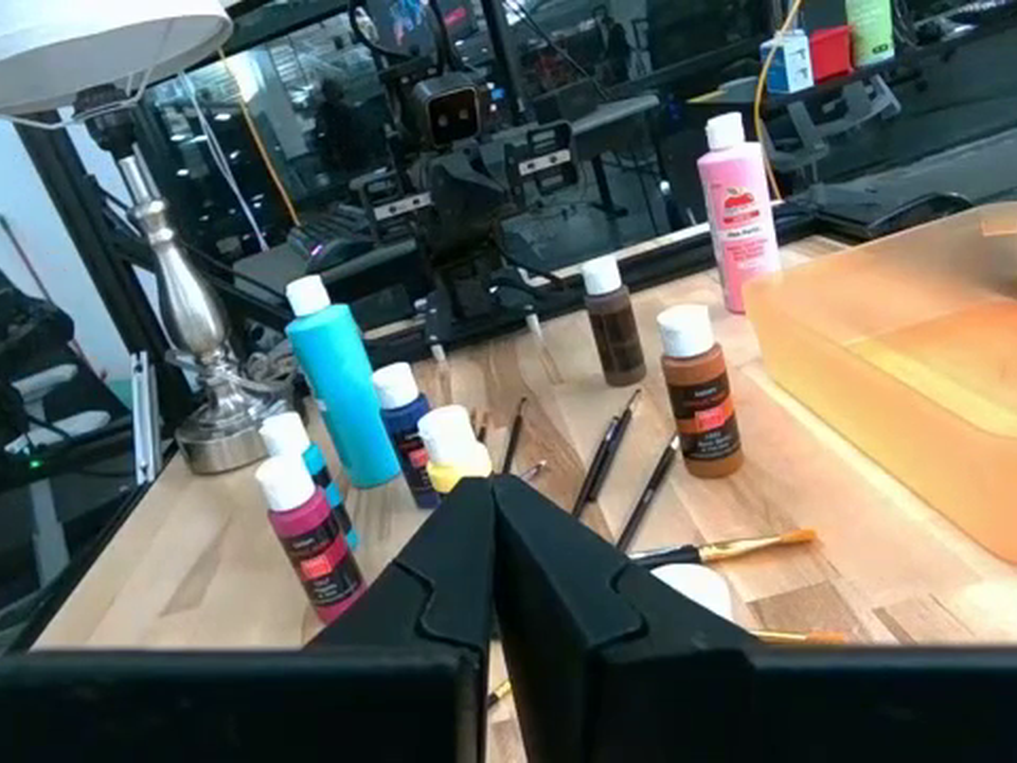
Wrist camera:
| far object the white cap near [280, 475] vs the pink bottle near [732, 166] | pink bottle |
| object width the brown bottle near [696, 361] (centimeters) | 3.0 |
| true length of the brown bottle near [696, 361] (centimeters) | 10.2 |
